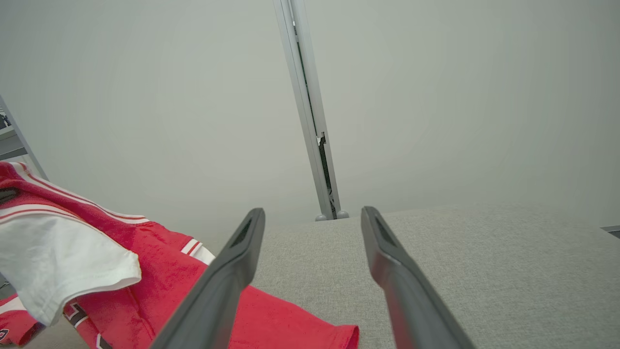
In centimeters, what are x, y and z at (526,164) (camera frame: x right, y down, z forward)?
(59.6, -8.1, 64.7)

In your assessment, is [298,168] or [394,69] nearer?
[394,69]

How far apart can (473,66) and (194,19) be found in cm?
71.8

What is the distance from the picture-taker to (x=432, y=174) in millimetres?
694

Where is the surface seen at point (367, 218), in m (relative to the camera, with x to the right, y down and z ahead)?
(0.023, 0.010, 0.098)

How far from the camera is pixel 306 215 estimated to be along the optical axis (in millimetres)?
785

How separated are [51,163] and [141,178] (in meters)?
0.35

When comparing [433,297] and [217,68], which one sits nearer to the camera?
[433,297]

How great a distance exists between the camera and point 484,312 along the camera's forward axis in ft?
0.75

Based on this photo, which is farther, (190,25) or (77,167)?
(77,167)

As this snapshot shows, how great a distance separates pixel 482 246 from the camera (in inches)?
12.37

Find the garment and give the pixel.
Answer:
(145, 271)

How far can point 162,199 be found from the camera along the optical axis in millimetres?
811

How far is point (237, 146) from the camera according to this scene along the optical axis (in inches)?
28.40

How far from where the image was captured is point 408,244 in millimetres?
351

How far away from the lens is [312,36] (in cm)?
60.3

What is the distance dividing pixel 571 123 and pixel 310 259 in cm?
77.0

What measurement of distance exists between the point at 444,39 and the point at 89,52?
3.167 ft
